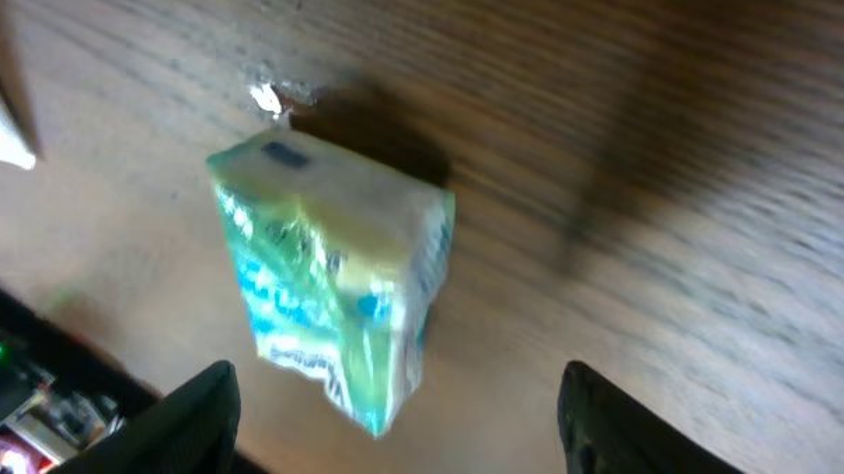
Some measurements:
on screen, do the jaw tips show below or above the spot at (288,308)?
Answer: Below
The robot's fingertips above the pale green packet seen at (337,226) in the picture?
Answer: Nope
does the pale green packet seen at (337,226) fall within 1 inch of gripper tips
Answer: Nope
